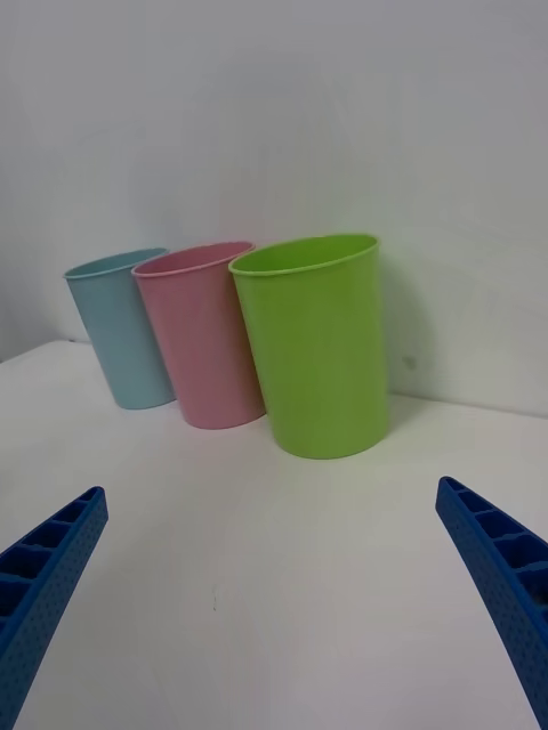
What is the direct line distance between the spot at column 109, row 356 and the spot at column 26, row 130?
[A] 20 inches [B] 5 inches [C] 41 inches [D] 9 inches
A

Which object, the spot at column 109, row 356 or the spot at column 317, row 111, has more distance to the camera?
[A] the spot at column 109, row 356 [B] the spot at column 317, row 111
A

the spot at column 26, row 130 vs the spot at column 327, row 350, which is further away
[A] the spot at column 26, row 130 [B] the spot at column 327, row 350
A

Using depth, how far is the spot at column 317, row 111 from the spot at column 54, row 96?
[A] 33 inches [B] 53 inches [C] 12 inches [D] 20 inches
D

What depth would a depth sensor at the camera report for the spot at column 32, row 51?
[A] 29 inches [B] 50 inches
A

